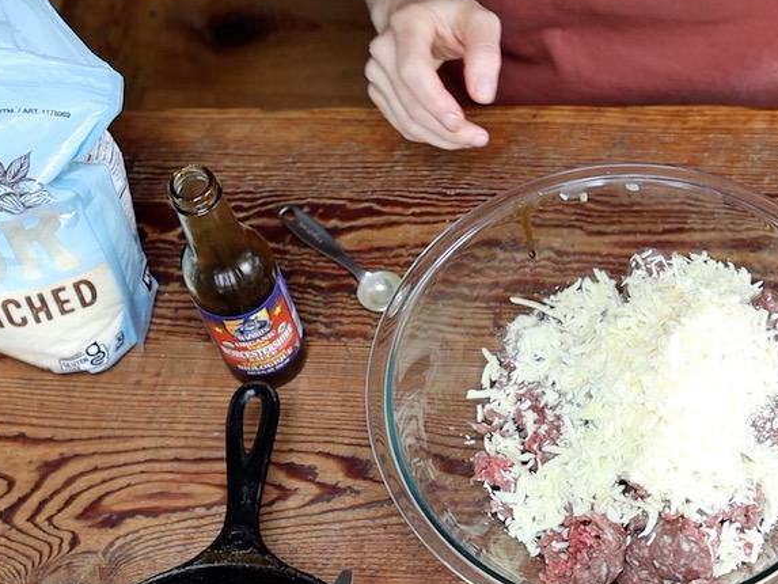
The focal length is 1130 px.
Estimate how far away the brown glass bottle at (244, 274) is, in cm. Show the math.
Edge pixels: (180, 168), (286, 378)
Physical size parallel to the image plane ≈ 22.3 cm
Size in the image = √((286 − 180)² + (378 − 168)²) = 235 px
Depth = focal length × physical size ÷ size in the image = 1130 × 22.3 ÷ 235 = 107.2 cm
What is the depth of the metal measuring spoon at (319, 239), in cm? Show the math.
Edge pixels: (278, 213), (395, 295)
Physical size parallel to the image plane ≈ 15.3 cm
Size in the image = √((395 − 278)² + (295 − 213)²) = 143 px
Depth = focal length × physical size ÷ size in the image = 1130 × 15.3 ÷ 143 = 120.9 cm
